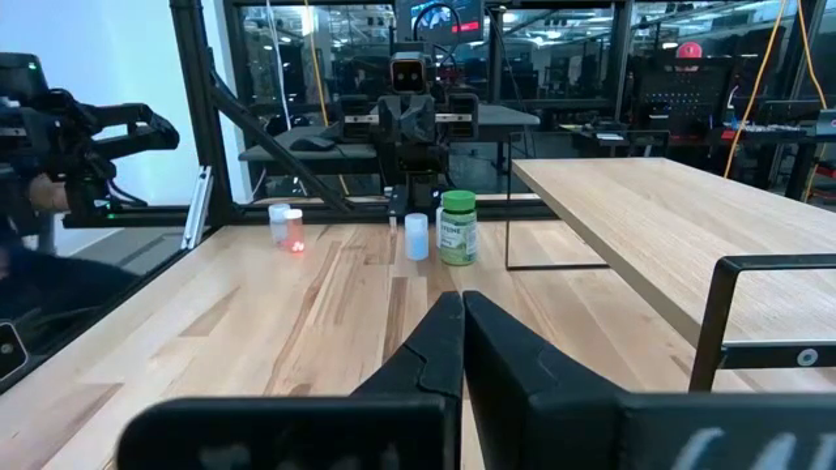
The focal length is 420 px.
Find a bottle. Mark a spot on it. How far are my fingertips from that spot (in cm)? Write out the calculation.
Where the fingertips would meet: at (466, 308), depth: about 10.9 cm
Bottle: at (460, 247), depth: about 56.7 cm
Ahead = object depth - fingertip depth = 56.7 - 10.9 = 45.8 cm
Right of the fingertips: about 3.6 cm
Down from the fingertips: about -0.3 cm
Straight-line distance = sqrt(ahead^2 + right^2 + down^2) = sqrt(45.8^2 + 3.6^2 + (-0.3)^2) = 45.9 cm
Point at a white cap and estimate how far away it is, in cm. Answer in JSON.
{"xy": [277, 209], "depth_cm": 63.6}
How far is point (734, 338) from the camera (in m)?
0.161
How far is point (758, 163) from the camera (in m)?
3.071
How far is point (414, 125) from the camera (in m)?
0.520
